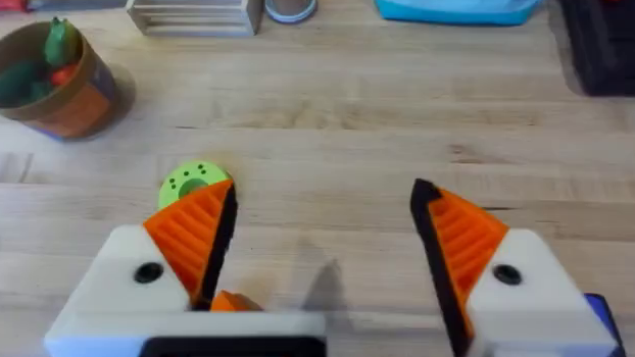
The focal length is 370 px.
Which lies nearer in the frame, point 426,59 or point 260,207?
point 260,207

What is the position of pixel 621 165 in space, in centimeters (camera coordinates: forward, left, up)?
(44.2, -36.2, 1.5)

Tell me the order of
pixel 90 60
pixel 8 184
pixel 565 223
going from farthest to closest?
1. pixel 8 184
2. pixel 90 60
3. pixel 565 223

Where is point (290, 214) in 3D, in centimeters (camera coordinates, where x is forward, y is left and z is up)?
(45.3, 3.3, -4.4)

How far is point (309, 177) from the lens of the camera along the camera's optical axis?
47.0cm

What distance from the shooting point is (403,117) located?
0.492m

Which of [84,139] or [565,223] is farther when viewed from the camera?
[84,139]

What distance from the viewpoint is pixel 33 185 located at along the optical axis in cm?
49.9

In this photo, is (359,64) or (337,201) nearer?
(337,201)

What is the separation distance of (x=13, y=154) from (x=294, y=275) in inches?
17.12

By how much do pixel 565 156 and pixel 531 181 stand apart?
5.6 cm

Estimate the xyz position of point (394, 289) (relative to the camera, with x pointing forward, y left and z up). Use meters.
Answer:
(0.410, -0.084, -0.121)

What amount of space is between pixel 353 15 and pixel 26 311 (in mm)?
580

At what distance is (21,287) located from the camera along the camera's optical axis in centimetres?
44.6

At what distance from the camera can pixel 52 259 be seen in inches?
17.96

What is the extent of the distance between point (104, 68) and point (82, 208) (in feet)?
0.611

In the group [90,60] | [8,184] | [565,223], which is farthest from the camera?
[8,184]

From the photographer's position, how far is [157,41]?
58.3cm

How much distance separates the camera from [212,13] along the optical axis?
0.557 meters

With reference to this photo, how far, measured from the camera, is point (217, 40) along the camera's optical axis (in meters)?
0.573

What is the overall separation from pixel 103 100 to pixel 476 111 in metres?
0.493

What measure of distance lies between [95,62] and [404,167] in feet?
1.348

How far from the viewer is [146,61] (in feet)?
1.866
